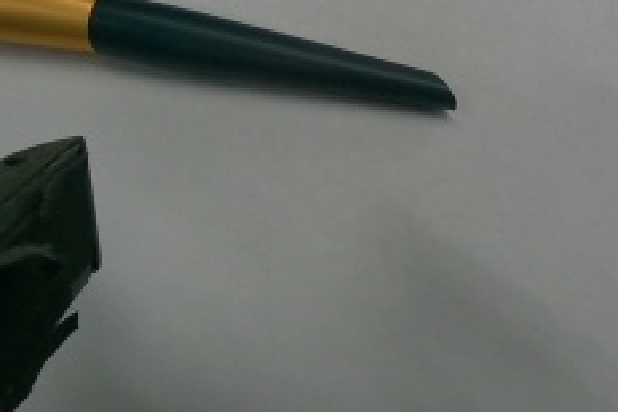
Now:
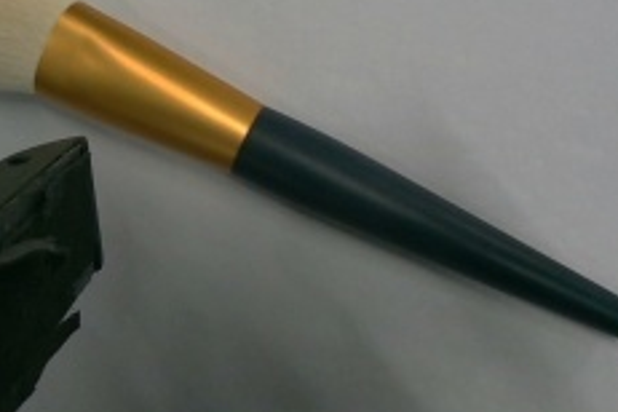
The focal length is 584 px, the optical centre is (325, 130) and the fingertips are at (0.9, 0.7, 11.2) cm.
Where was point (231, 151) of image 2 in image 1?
[84, 24]
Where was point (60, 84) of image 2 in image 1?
out of view
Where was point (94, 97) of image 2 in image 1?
out of view
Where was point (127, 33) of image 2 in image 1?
out of view
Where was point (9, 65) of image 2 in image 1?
out of view
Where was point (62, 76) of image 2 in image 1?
out of view
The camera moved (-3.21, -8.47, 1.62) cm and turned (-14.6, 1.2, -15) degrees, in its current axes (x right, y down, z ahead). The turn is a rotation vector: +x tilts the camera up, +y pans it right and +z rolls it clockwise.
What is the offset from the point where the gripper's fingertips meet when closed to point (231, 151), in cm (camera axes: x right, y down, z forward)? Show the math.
Same point in image 1: (84, 24)
Lens distortion: small
With the camera's turn undone = (84, 24) rotated by (14.6, -1.2, 15) degrees = (105, -211)
Shift in y = -211 - 151 = -362 px
Pixels from centre = -211 - 130 = -341 px
Depth = (focal length · move down - pixels from centre · move ahead) / shift = (584 · (-8.47) - (-341) · 1.62) / (-362) = (-4946.48 - (-552.42)) / (-362) = -4394.06 / (-362) = 12.1 cm
Right of the camera = (x - centre x) · depth / focal length = (231 - 325) · 12.1 / 584 = -1.9 cm
Down from the camera = (y - centre y) · depth / focal length = (151 - 130) · 12.1 / 584 = 0.4 cm
From the fingertips = (right, down, depth) - fingertips = (-1.9, 0.4, 12.1) - (0.9, 0.7, 11.2) = (-2.8, -0.3, 0.9) cm
Between the fingers? maybe
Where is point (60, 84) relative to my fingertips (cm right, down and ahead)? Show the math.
Same point in image 1: out of view, so can't triangulate
Depth ≈ 12.2 cm
Right of the camera = (x - centre x) · depth / focal length = (60 - 325) · 12.2 / 584 = -5.5 cm
Down from the camera = (y - centre y) · depth / focal length = (84 - 130) · 12.2 / 584 = -1.0 cm
From the fingertips = (right, down, depth) - fingertips = (-5.5, -1.0, 12.2) - (0.9, 0.7, 11.2) = (-6.4, -1.7, 1.0) cm
Between the fingers? no
